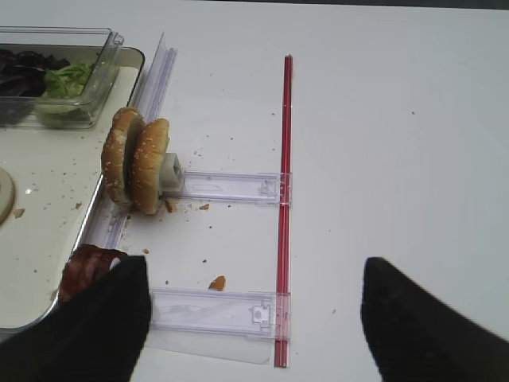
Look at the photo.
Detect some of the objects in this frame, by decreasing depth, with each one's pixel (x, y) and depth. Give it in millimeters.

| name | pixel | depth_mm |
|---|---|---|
| clear plastic holder | [149, 102] | 492 |
| clear plastic container | [64, 78] | 485 |
| green lettuce | [69, 81] | 484 |
| white cutting board | [55, 173] | 421 |
| clear plastic holder | [270, 189] | 412 |
| round beige patty | [6, 184] | 400 |
| clear plastic holder | [258, 316] | 333 |
| red strip | [281, 360] | 313 |
| dark red meat piece | [89, 263] | 296 |

